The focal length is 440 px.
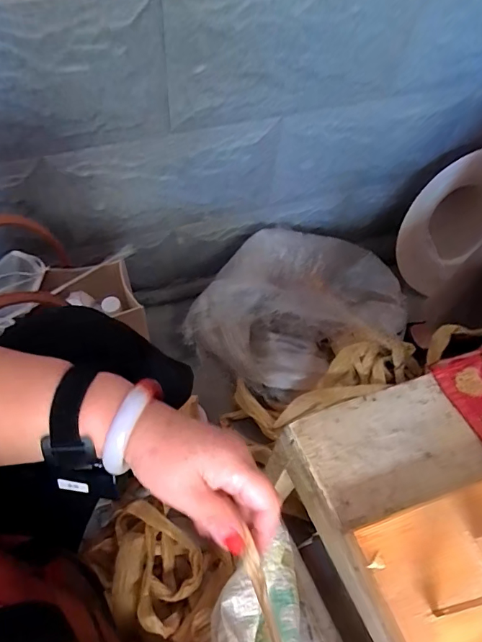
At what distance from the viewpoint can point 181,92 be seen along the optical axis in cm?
70.9

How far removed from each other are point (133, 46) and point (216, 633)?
0.722m

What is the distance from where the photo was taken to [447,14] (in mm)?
790

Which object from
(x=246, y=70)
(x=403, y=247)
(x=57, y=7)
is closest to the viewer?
(x=57, y=7)

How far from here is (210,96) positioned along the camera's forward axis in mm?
728

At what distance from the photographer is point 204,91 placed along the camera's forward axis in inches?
28.28

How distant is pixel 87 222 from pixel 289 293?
0.398 metres

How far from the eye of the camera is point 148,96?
702mm

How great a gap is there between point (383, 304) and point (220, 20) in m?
0.585

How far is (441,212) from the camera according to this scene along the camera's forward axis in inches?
40.52

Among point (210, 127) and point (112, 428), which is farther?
point (210, 127)

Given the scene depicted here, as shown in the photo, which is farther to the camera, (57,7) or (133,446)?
(57,7)

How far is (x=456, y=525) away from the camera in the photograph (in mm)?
339

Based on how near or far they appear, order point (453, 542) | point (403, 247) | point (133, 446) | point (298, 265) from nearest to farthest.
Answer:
1. point (133, 446)
2. point (453, 542)
3. point (298, 265)
4. point (403, 247)

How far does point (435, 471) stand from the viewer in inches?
15.24

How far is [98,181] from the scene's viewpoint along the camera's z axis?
769 mm

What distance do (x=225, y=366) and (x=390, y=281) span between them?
0.403m

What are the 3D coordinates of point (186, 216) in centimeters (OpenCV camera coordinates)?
(-11.1, -20.3, 90.3)

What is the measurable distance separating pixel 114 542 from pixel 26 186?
0.569 meters

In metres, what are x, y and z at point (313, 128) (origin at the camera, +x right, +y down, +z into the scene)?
(0.128, -0.344, 0.849)

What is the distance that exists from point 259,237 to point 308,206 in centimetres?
15.7

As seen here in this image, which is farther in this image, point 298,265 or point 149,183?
point 298,265

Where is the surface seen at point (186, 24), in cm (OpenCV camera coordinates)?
(-7.6, -40.2, 64.8)
